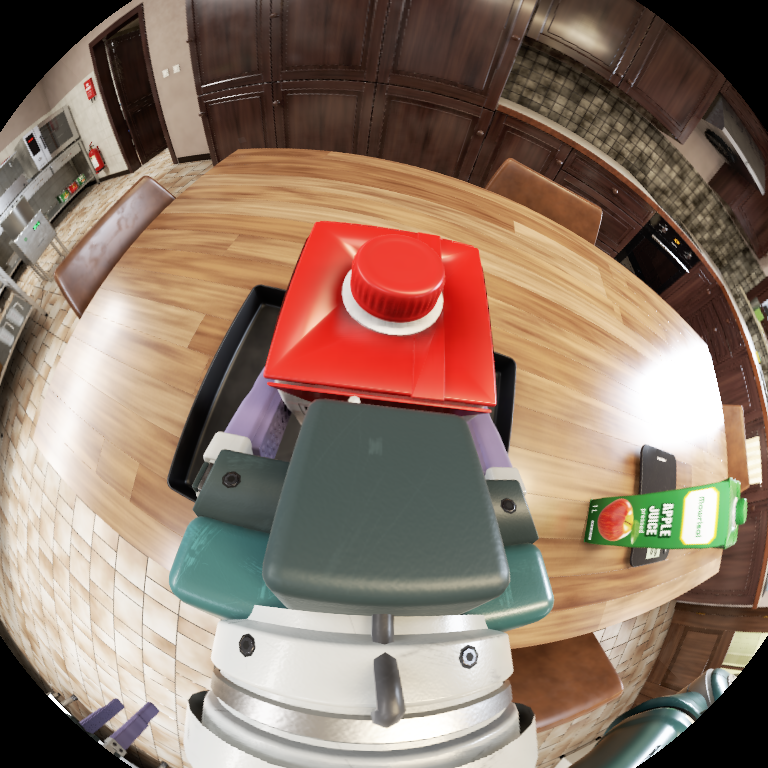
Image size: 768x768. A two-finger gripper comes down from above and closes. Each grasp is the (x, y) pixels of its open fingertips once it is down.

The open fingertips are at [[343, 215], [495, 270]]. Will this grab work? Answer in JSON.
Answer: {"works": false, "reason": "misses"}

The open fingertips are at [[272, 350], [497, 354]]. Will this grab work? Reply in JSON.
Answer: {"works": false, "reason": "slips"}

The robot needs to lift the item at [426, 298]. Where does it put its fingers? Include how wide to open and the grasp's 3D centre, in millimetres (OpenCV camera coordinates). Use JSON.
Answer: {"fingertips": [[317, 273], [469, 308]], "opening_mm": 48, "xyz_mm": [3, -29, 80]}

